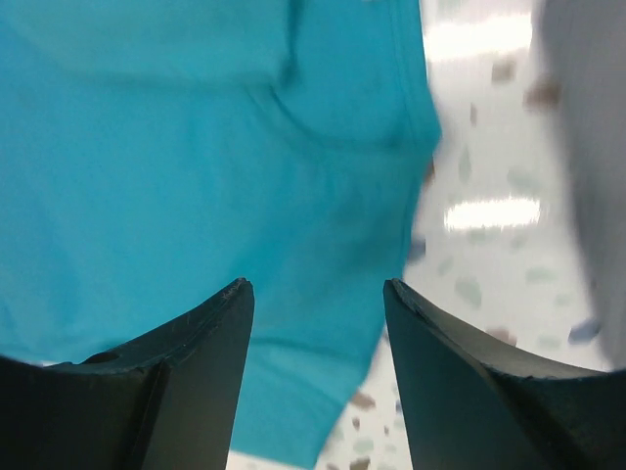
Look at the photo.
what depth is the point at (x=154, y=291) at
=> 25.1 cm.
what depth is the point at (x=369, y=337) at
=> 22.7 cm.
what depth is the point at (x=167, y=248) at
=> 23.8 cm.
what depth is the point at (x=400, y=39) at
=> 17.4 cm.
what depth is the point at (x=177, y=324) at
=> 9.6 cm.
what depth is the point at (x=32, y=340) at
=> 28.8 cm.
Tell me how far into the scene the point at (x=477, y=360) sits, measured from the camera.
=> 7.2 cm.
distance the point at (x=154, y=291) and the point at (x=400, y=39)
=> 20.6 cm.
